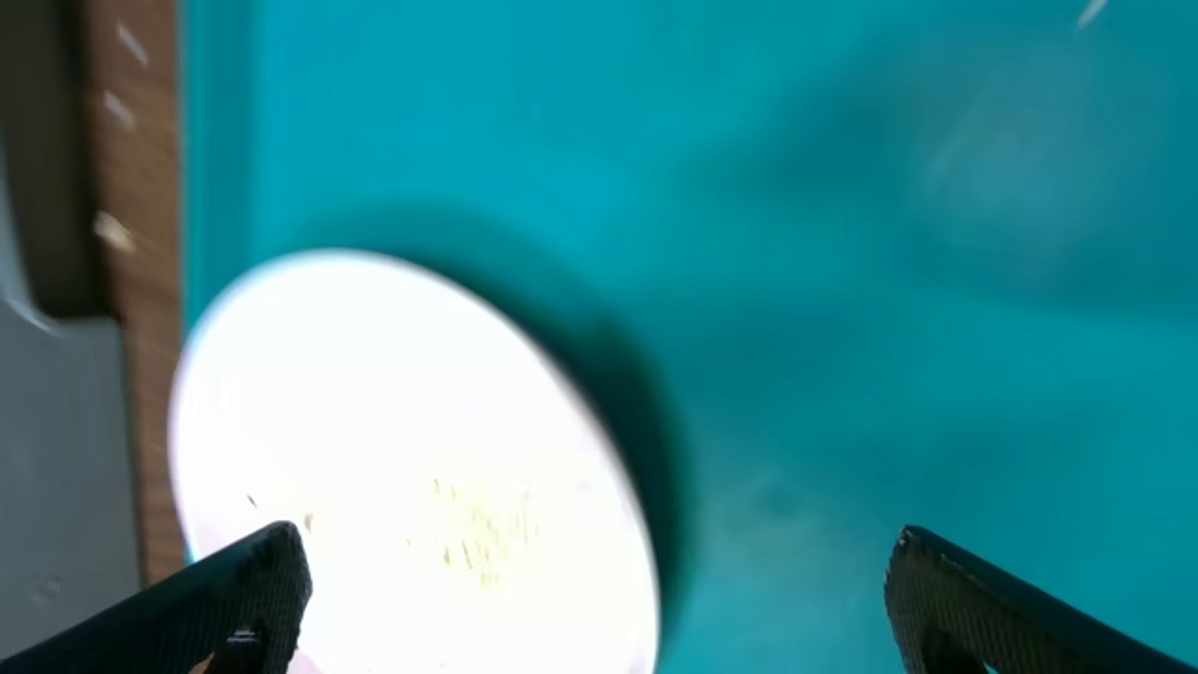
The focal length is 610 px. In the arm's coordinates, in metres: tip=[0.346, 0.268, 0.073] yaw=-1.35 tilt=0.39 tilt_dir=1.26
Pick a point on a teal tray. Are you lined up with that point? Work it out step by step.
Teal tray: at (820, 212)
Spot straight below the gripper: (691, 398)
Error right in the picture ~ 0.030 m
Error up in the picture ~ 0.051 m
Picture right, in the arm's axes = (cos(yaw), sin(yaw)) = (cos(-1.35), sin(-1.35)) = (0.219, -0.976)
Picture up, in the arm's axes = (-sin(yaw), cos(yaw)) = (0.976, 0.219)
Move = error right * picture right + error up * picture up = 0.030 * (0.219, -0.976) + 0.051 * (0.976, 0.219) = (0.056, -0.018) m
Target = tip + move = (0.346, 0.268) + (0.056, -0.018) = (0.402, 0.250) m
Distance to move = sqrt(0.056**2 + (-0.018)**2) = 0.059 m
Lined up (within 0.02 m)? 0.059 >= 0.02, so no
